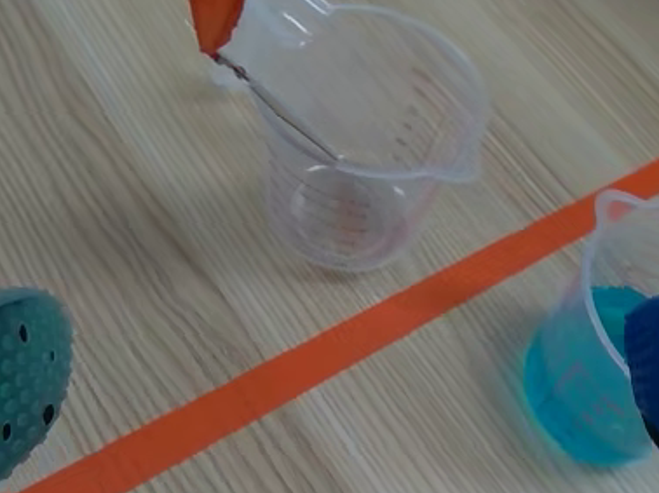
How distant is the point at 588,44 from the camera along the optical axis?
0.45 meters

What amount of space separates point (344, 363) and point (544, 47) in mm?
264

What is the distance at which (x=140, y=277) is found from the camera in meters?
0.31

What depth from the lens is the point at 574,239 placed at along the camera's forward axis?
13.92 inches

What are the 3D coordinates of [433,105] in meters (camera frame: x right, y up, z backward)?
(0.047, 0.063, -0.308)

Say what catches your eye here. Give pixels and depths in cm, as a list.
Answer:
- blue cup (604,359): 22.6 cm

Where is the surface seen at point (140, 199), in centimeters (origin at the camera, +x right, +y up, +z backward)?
(-8.6, 2.1, -32.9)

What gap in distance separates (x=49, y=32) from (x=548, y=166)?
0.27m

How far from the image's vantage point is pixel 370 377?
0.29 meters

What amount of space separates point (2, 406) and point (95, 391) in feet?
0.62

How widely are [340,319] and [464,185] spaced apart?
10.9 centimetres

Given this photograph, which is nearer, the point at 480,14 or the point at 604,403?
the point at 604,403

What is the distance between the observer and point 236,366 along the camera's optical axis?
0.29 m

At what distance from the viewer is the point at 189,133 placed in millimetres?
354

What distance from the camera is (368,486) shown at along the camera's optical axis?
0.878 ft

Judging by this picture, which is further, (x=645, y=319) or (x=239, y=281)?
(x=239, y=281)

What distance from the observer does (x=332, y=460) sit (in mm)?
272

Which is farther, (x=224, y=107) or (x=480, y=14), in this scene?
(x=480, y=14)
